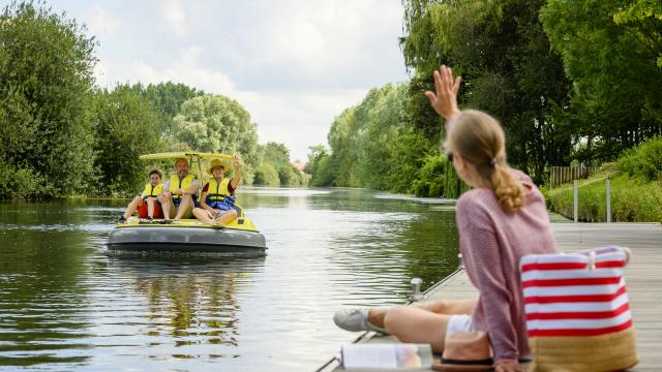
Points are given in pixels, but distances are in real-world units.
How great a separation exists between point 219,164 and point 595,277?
1359 centimetres

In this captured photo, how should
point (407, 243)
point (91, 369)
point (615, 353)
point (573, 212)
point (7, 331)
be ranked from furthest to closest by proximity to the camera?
point (573, 212) → point (407, 243) → point (7, 331) → point (91, 369) → point (615, 353)

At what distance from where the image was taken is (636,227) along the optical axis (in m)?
20.1

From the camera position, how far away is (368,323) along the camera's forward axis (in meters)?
5.75

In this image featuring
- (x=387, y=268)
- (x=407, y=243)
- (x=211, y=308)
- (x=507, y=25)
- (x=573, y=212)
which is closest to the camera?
(x=211, y=308)

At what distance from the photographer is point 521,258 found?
442 cm

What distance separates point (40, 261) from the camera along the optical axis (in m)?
16.5

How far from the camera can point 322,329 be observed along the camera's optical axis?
9.27m

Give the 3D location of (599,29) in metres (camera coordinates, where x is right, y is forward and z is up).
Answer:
(7.22, 27.59, 4.21)

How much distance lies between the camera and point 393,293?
1207cm

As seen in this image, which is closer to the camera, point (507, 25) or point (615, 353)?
point (615, 353)

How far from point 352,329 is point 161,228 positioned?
12.1 metres

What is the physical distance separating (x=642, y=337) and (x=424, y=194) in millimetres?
56970

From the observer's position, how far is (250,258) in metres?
17.4

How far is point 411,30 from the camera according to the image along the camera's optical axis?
41812 mm

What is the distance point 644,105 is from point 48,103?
2748 cm

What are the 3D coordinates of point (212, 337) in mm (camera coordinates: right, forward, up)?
(-1005, 8711, -1286)

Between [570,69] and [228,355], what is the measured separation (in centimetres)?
2398

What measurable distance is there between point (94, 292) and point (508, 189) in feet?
28.5

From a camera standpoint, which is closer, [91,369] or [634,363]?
[634,363]

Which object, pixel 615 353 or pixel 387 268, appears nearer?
pixel 615 353

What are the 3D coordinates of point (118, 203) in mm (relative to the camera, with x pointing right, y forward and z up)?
(-9683, 46750, -778)

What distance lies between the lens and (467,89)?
145 feet
